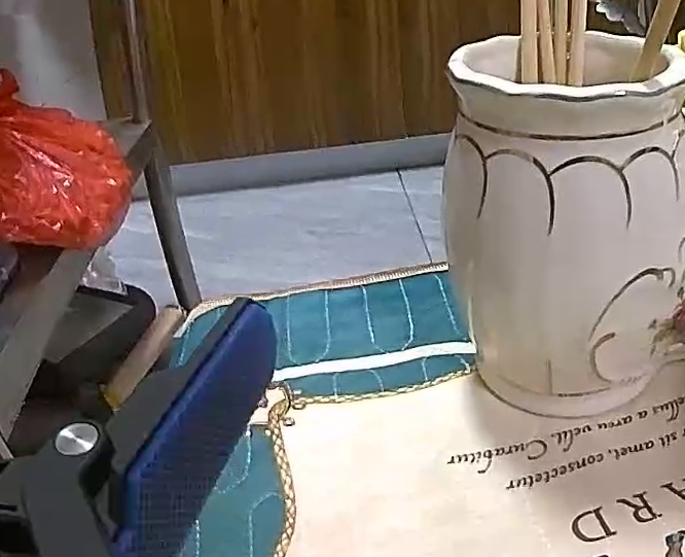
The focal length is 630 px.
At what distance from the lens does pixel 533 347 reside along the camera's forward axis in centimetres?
21.3

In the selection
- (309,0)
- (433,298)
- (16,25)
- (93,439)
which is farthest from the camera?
(309,0)

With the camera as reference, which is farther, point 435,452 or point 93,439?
point 435,452

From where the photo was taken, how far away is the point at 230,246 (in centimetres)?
146.4

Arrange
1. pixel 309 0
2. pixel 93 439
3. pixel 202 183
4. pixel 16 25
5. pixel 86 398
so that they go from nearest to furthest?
pixel 93 439, pixel 86 398, pixel 16 25, pixel 309 0, pixel 202 183

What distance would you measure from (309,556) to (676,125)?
18.7 centimetres

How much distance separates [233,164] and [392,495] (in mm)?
1522

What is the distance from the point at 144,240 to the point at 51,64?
1.554 ft

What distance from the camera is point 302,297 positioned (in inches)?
12.51

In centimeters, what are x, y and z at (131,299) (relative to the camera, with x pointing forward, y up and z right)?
(84.5, -4.0, -29.3)

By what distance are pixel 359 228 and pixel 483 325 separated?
1.245 m

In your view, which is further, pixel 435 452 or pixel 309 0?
pixel 309 0

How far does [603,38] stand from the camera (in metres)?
0.215

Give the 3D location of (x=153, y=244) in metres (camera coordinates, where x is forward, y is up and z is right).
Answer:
(1.504, 0.062, -0.463)

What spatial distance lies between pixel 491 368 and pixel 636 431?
62mm

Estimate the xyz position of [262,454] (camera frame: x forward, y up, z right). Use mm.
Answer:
(241, -69, -33)

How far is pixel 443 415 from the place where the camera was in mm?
246

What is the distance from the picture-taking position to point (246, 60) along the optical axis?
1.512 meters

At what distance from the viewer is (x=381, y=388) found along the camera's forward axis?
0.263 m

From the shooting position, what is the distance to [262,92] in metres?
1.559

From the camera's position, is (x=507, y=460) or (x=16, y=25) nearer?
(x=507, y=460)

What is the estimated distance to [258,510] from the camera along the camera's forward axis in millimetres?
218

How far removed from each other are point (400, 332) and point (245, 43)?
1.367m
